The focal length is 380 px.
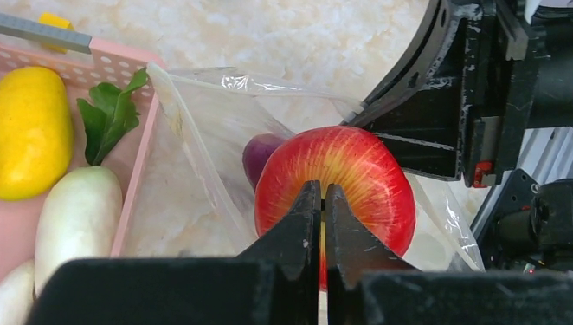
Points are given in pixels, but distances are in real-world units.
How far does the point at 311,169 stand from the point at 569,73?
12.1cm

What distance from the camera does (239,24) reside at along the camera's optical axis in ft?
1.527

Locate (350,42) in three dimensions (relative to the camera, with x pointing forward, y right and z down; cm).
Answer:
(50.0, 8.9, -16.5)

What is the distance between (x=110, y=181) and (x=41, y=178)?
2.03 inches

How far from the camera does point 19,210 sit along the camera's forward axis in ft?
1.165

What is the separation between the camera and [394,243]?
149 millimetres

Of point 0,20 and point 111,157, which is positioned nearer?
point 0,20

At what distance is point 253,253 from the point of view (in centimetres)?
8.2

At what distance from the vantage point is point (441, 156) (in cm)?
20.3

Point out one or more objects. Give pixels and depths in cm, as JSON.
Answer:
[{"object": "pink basket", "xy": [118, 70], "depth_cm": 35.4}, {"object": "yellow mango", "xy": [26, 133], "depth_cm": 32.4}]

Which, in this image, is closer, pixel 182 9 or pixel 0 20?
pixel 0 20

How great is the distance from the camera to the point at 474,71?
155mm

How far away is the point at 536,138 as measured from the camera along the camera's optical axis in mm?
534

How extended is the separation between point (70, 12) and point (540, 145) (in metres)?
0.645

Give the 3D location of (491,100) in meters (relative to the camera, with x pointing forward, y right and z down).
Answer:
(0.164, 0.095, -0.029)

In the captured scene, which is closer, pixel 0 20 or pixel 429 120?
pixel 429 120

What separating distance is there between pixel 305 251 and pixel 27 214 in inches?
14.20

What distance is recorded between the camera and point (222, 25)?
1.507 feet
